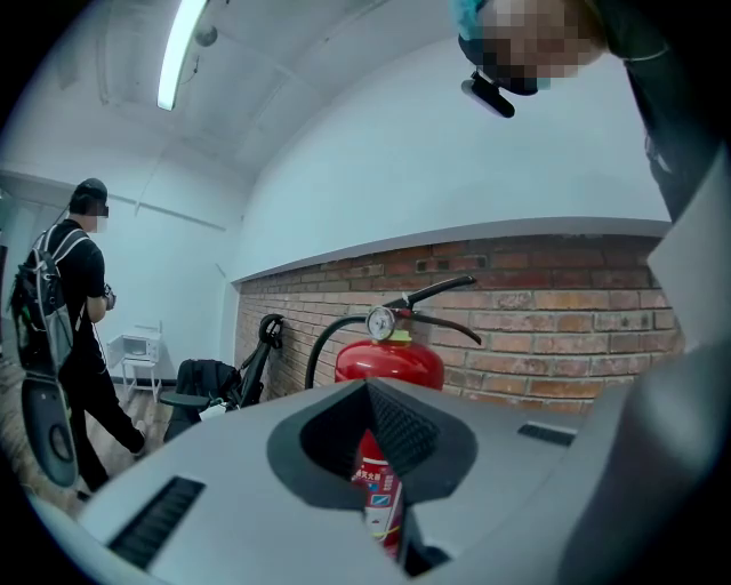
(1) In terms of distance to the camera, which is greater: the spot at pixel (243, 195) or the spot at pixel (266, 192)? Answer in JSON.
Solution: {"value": "spot at pixel (243, 195)"}
